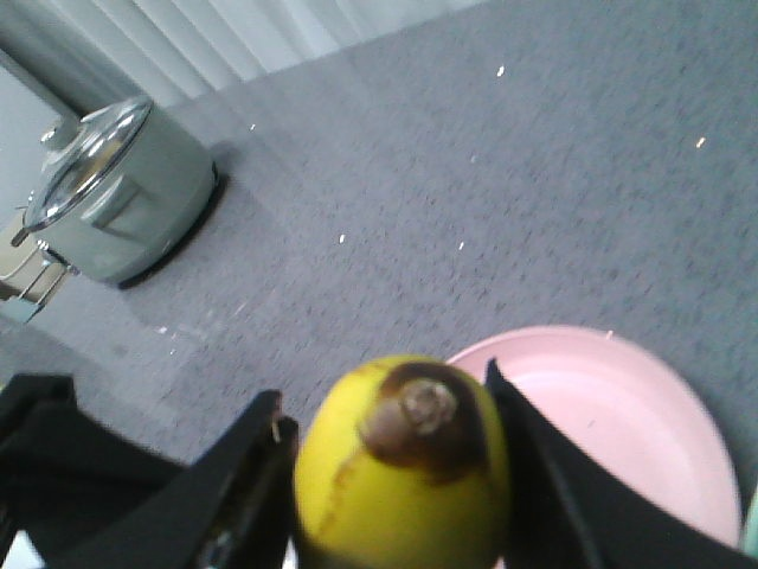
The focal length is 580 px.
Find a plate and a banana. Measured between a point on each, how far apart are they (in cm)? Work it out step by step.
Plate: at (624, 408), depth ≈ 30.4 cm
Banana: at (400, 483), depth ≈ 7.8 cm
Offset across the image ≈ 13.3 cm
Depth offset = 30.4 - 7.8 = 22.6 cm
Distance = √(offset across the image² + depth offset²) = √(13.3² + 22.6²) = 26.2 cm
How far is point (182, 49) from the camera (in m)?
1.109
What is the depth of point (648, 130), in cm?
42.3
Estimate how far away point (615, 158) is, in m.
0.426
